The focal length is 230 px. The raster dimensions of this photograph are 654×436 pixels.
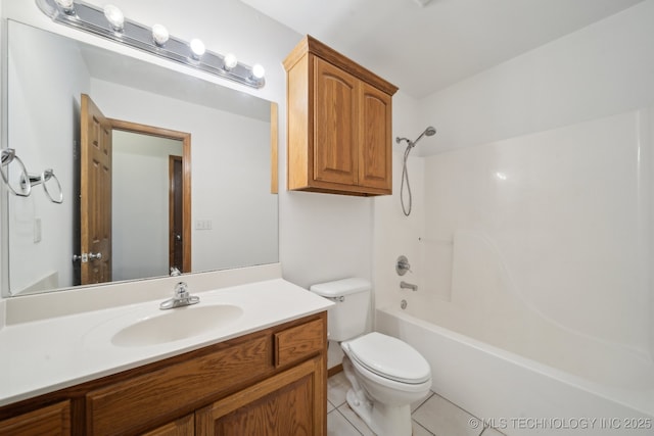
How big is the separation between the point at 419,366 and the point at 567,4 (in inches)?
88.4

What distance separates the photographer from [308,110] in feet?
4.15

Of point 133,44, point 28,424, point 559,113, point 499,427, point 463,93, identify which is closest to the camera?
point 28,424

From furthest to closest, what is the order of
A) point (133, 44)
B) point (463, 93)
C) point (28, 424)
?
point (463, 93)
point (133, 44)
point (28, 424)

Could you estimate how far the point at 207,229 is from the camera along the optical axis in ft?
4.03

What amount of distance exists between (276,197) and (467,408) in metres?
1.73

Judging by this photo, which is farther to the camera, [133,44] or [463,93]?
[463,93]

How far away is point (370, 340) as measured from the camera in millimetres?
1418

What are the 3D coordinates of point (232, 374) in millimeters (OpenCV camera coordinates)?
(-316, 523, 778)

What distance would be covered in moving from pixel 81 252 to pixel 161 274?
0.96 ft

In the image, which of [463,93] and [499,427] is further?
[463,93]

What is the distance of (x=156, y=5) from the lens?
3.61 ft

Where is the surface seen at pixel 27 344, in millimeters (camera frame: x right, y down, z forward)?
(-893, 377, 692)

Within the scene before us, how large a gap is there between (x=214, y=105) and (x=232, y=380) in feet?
4.20

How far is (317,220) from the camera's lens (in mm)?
1631

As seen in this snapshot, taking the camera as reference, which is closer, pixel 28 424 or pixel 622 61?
pixel 28 424

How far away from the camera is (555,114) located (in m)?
1.69

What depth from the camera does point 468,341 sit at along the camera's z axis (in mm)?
1422

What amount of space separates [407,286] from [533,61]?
200 centimetres

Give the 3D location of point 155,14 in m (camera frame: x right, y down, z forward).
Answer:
(-0.81, -0.96, 1.10)

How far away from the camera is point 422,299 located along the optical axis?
220 centimetres

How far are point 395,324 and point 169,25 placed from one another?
228 cm

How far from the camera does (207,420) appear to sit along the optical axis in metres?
0.74
